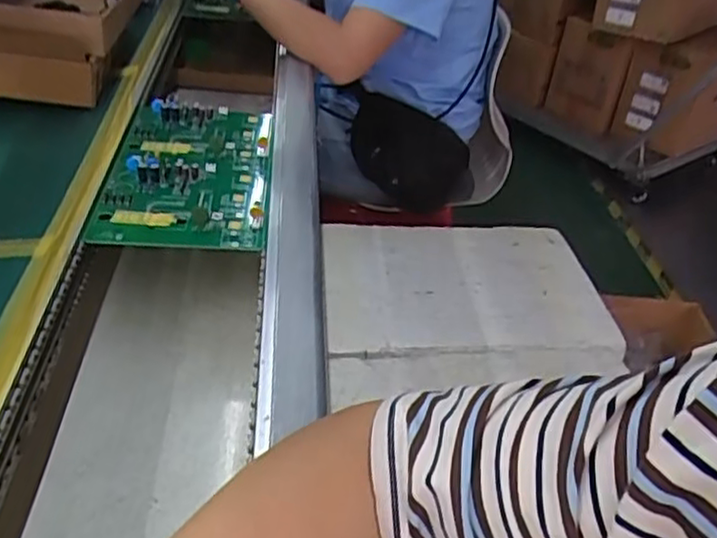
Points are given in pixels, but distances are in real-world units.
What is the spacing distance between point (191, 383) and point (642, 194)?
215.3 centimetres

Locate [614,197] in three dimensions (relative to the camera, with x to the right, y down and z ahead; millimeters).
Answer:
(896, -249, 2377)

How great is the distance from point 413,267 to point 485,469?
0.688 m

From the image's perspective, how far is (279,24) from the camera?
0.973 m

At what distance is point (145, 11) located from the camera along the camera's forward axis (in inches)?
39.71

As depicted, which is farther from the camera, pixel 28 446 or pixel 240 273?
pixel 240 273

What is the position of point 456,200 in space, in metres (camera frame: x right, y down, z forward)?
(0.184, -0.129, 1.282)

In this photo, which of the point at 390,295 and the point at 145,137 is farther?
the point at 390,295

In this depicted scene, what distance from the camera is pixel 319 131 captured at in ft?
3.686

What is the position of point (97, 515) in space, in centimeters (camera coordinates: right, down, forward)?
(-19.3, 18.2, 50.3)

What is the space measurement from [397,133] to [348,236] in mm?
209

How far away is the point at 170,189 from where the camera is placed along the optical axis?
2.197ft

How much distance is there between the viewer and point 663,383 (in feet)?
0.908

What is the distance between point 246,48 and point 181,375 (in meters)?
0.716

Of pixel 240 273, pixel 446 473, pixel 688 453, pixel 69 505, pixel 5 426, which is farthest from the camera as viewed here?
pixel 240 273

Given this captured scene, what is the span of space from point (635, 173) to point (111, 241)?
2.184 metres

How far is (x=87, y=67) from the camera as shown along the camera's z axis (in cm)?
72.8

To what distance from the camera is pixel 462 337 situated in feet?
2.915

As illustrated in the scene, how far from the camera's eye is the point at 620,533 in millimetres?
255

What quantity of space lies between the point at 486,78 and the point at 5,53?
2.742ft

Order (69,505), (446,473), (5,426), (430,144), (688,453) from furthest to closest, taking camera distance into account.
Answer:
(430,144), (69,505), (5,426), (446,473), (688,453)

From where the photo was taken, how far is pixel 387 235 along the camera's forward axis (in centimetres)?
103.9

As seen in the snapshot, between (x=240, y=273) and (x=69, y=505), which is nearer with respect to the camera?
(x=69, y=505)
